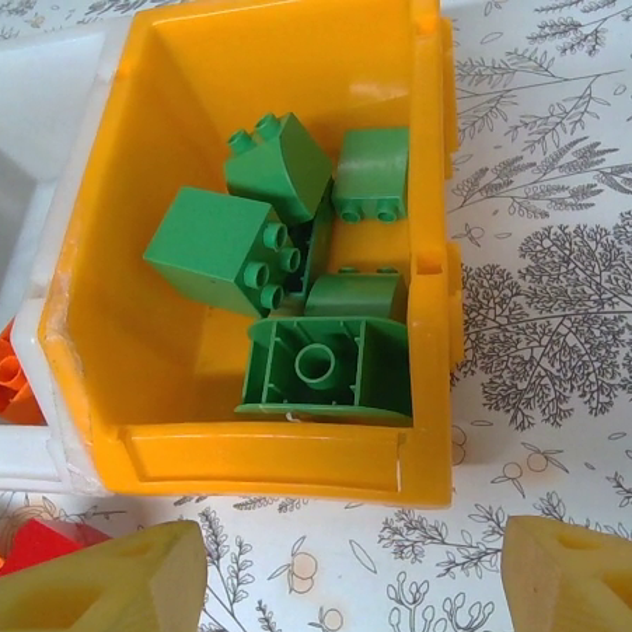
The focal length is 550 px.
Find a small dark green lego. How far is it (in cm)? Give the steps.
Location: (373, 167)
Edges: (368, 217), (372, 129)
Size in pixels = √((372 − 368)² + (217 − 129)²) = 88 px
True size ≈ 3.9 cm
Distance = focal length × true size ÷ size in pixels = 550 × 3.9 ÷ 88 = 24.4 cm
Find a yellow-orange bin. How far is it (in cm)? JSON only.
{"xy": [149, 363], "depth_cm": 20.1}
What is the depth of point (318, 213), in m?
0.222
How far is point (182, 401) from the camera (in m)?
0.221
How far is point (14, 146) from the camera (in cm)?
27.6
